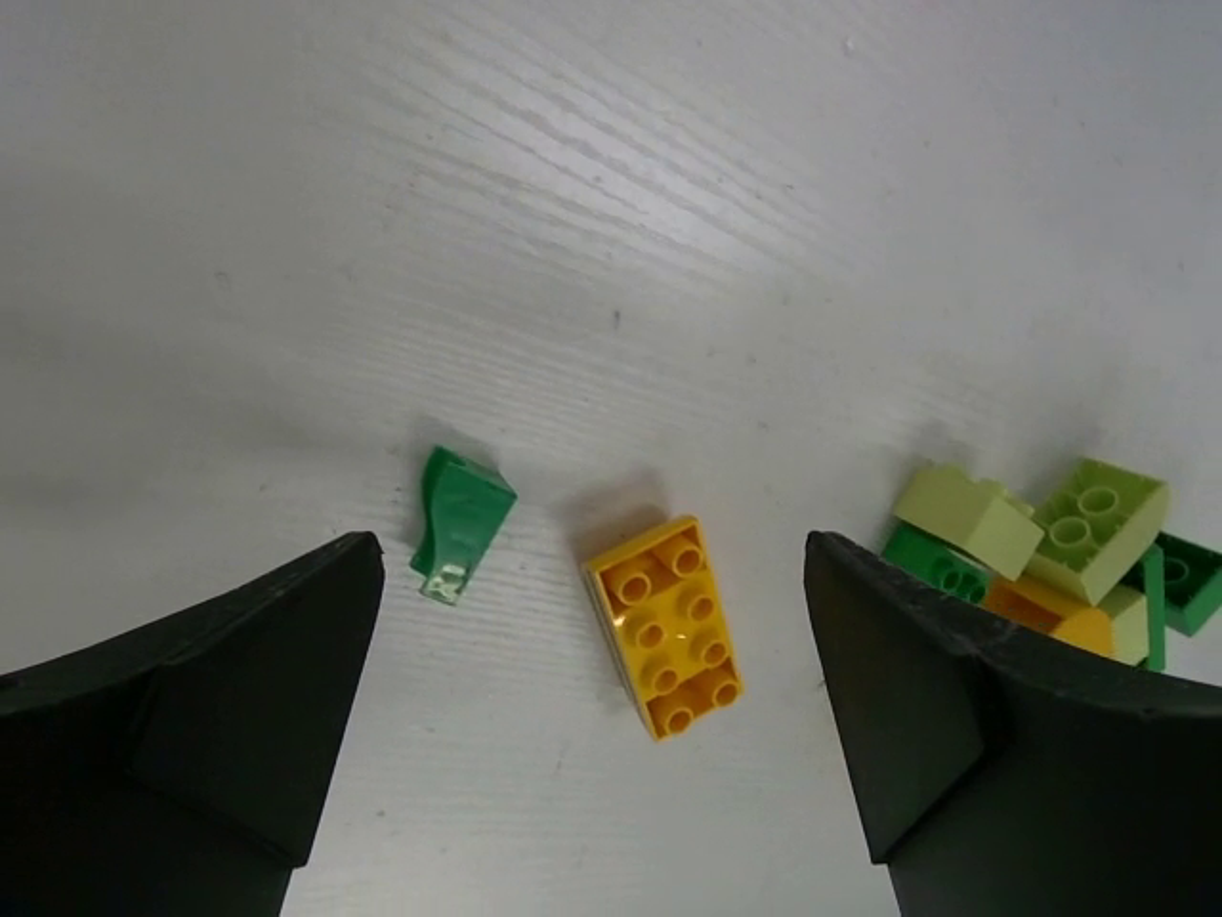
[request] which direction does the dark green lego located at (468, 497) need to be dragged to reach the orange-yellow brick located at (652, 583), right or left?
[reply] right
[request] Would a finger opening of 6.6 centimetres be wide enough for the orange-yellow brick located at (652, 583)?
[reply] yes
